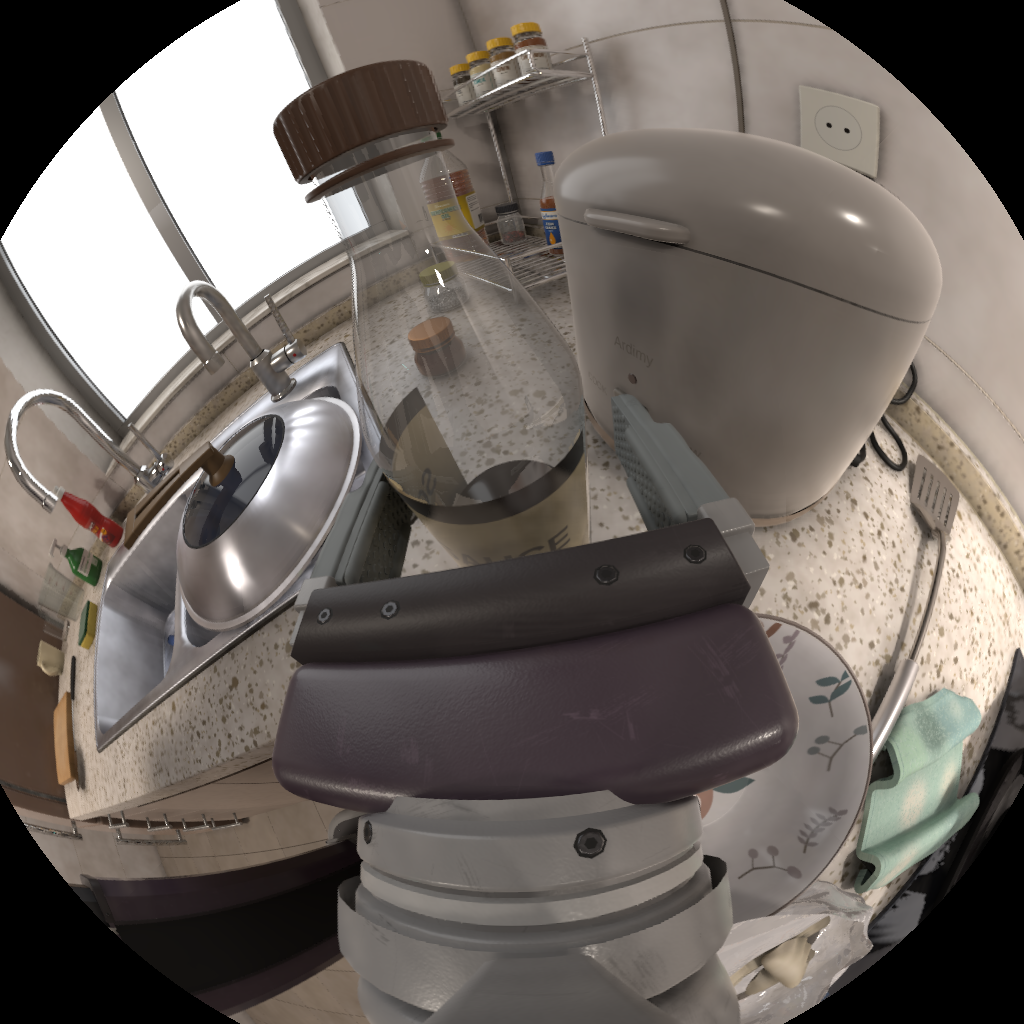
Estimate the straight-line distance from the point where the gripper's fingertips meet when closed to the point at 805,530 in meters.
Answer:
0.223

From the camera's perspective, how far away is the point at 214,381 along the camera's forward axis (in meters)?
0.496

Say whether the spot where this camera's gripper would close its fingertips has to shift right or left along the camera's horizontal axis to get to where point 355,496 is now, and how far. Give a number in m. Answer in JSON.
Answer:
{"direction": "left", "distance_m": 0.056}

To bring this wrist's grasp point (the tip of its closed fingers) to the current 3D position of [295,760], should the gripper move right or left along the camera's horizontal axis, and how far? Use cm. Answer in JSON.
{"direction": "left", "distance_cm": 3.6}

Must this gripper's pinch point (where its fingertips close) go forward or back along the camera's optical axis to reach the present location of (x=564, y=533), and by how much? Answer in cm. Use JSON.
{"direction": "back", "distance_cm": 3.5}

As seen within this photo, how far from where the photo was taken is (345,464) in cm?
30.9

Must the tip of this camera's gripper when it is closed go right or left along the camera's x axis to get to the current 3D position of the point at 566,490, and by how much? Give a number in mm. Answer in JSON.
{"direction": "right", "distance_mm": 18}

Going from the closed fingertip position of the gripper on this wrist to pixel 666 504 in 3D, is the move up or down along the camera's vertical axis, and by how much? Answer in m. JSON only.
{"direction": "down", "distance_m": 0.027}

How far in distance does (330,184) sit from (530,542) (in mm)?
105

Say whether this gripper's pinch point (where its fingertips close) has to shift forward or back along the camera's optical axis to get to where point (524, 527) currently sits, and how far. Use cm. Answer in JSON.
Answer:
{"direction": "back", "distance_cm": 5.1}

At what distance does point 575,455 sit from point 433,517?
0.043 m

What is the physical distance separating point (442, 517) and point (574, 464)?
1.54 inches

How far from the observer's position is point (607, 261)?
0.445 feet

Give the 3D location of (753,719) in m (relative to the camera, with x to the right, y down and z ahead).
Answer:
(0.034, 0.029, 0.035)

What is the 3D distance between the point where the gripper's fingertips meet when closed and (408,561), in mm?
139

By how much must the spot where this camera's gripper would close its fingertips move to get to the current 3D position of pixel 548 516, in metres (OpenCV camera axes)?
(0.013, 0.030, -0.049)

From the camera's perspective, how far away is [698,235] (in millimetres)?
87

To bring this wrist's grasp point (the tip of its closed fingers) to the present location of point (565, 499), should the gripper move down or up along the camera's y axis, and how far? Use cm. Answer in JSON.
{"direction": "down", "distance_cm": 2.5}

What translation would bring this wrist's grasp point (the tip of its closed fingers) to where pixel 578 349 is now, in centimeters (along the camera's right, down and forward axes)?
(5.1, -9.0, 8.3)

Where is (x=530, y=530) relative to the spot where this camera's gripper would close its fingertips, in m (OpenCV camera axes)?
(0.008, 0.034, -0.048)
